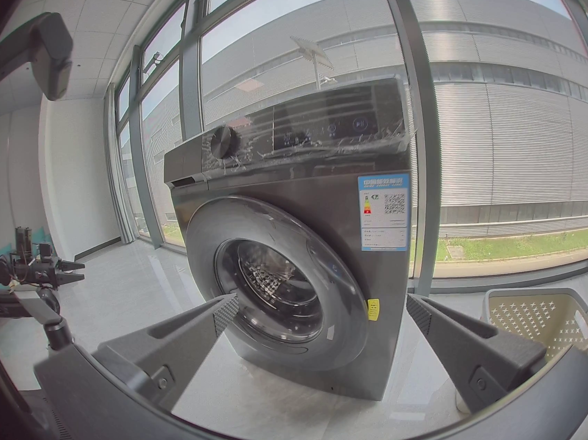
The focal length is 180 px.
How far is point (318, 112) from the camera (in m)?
0.23
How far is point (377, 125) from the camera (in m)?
0.20
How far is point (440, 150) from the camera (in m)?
0.60
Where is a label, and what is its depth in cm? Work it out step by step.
Position in the image: (384, 212)
Edge pixels: (360, 213), (409, 212)
Size in the image = sqrt((409 - 360)**2 + (213 - 212)**2) = 49 px
Physical size ~ 6.7 cm
Distance from the camera = focal length * physical size / size in the image = 180 * 6.7 / 49 = 24.6 cm
